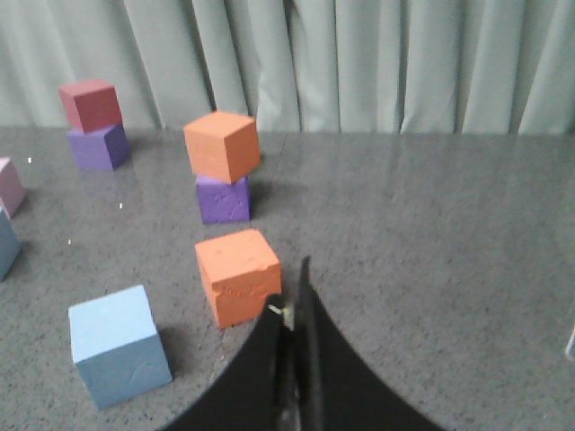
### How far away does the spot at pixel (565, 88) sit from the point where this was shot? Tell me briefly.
About 69 cm from the camera.

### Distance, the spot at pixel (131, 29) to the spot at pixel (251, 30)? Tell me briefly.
About 20 cm.

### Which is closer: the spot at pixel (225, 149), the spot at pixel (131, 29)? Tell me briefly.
The spot at pixel (225, 149) is nearer the lens.

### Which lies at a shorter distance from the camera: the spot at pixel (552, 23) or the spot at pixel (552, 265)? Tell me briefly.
The spot at pixel (552, 265) is closer.

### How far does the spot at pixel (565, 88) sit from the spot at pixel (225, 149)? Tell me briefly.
About 56 cm.

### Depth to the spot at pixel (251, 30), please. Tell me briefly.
Roughly 72 cm from the viewpoint.

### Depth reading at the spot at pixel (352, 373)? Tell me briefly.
8 cm.

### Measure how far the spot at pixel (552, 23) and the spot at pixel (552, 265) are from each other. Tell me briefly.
Around 39 cm, point to point.

